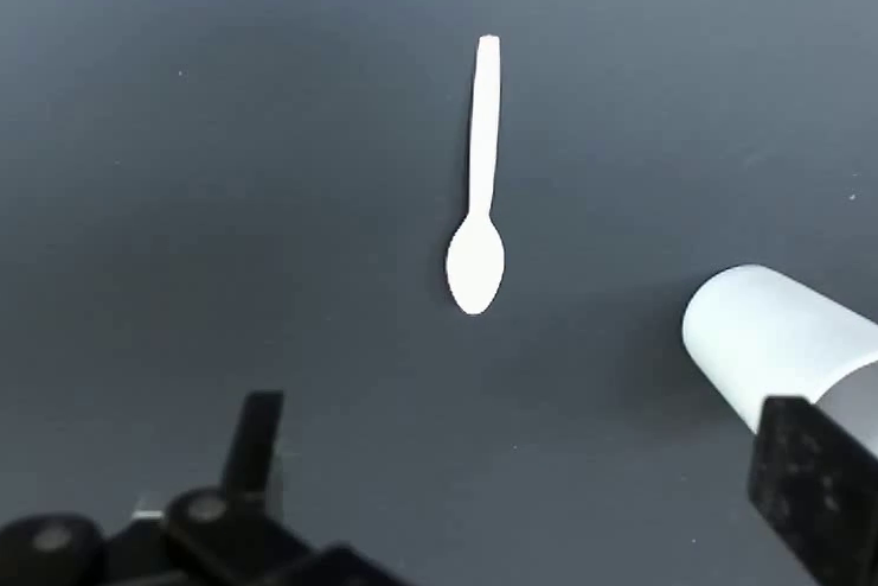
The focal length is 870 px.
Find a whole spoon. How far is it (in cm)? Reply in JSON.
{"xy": [480, 177], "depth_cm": 46.3}
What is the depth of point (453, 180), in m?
0.466
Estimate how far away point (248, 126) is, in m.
0.439
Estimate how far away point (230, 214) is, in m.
0.457
